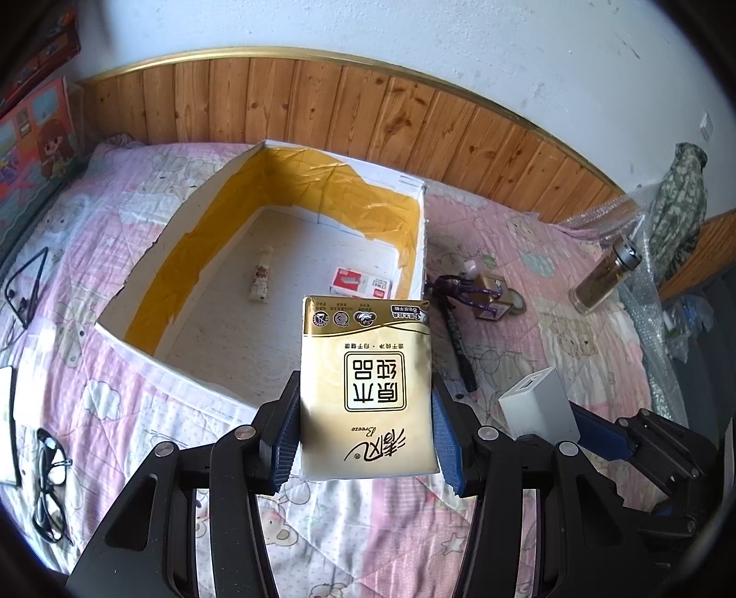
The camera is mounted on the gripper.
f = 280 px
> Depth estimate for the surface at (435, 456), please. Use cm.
about 9.4 centimetres
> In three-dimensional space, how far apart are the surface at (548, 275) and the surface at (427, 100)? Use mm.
about 430 millimetres
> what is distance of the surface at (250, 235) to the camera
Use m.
about 0.367 metres
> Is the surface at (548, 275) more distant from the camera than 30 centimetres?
yes
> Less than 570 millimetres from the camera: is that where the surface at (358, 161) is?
yes
